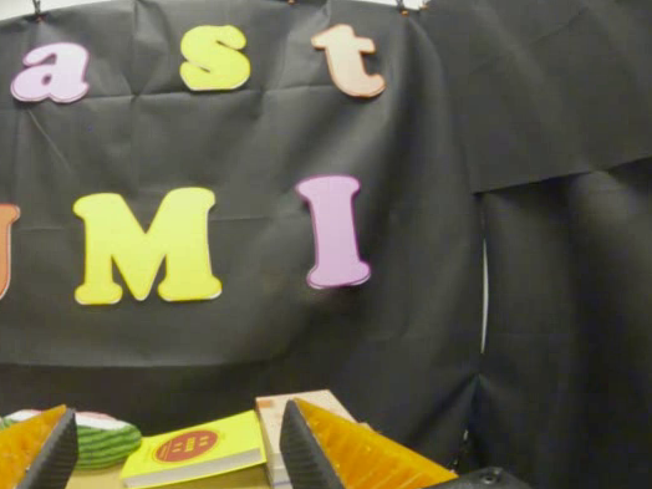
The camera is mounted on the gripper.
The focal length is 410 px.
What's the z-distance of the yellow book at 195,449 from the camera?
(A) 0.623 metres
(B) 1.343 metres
A
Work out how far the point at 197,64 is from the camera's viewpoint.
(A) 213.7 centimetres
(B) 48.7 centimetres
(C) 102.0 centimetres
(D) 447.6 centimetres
C
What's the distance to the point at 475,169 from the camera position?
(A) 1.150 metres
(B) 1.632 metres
A
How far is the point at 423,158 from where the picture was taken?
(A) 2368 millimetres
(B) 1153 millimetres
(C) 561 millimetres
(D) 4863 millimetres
B
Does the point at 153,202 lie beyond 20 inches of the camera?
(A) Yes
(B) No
A
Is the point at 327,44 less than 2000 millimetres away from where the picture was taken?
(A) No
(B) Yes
B
